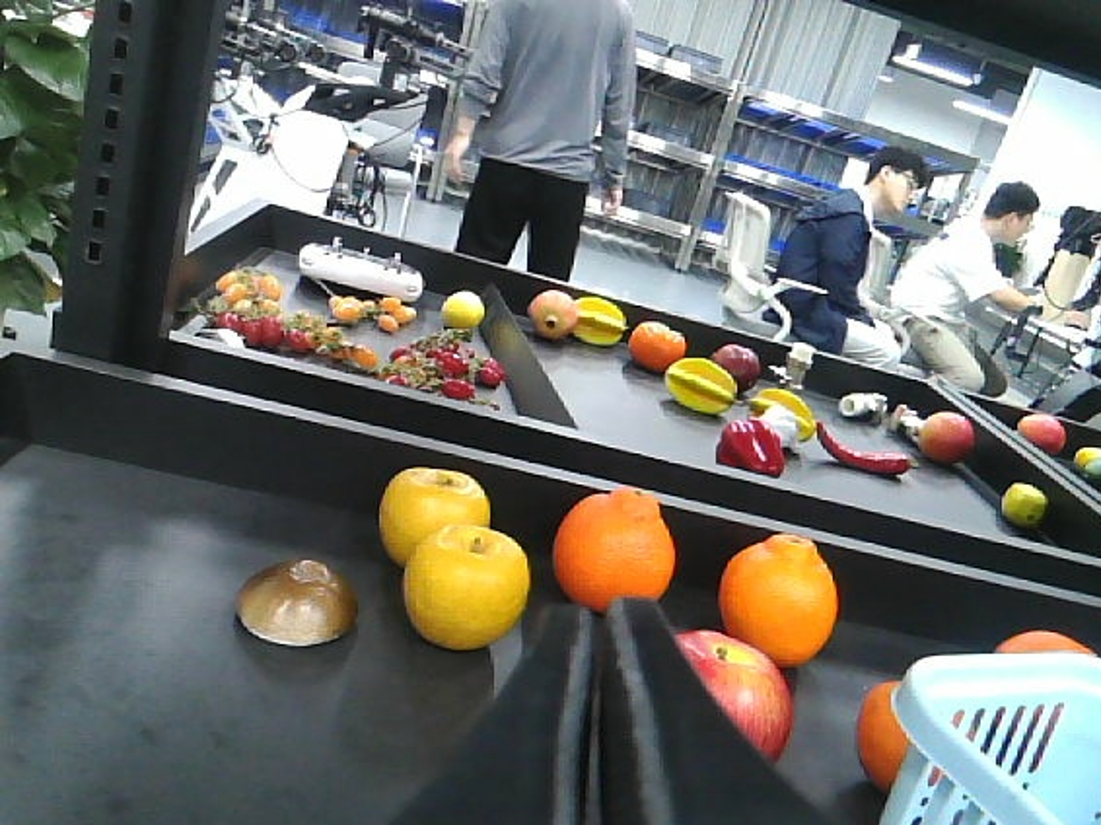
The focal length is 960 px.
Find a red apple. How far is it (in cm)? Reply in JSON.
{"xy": [734, 685], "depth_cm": 54.8}
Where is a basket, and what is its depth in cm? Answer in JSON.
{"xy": [1010, 781], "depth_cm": 39.4}
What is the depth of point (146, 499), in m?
0.69
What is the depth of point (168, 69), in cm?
70.9
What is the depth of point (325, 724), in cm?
52.4
